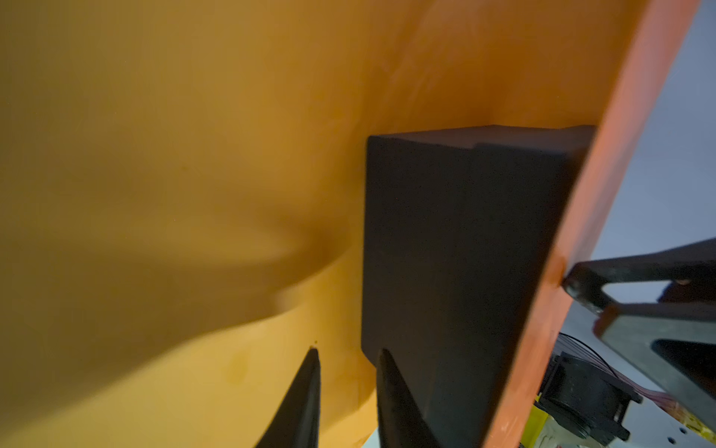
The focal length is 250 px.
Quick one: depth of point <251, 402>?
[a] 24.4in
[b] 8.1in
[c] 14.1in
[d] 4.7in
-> d
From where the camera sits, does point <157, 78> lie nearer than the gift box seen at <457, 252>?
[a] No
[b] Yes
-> b
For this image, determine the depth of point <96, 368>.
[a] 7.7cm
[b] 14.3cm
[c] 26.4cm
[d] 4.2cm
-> a
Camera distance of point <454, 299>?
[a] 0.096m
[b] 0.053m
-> a
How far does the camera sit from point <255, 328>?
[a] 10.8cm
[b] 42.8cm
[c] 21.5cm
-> a
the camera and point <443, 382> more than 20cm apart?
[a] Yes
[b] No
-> b
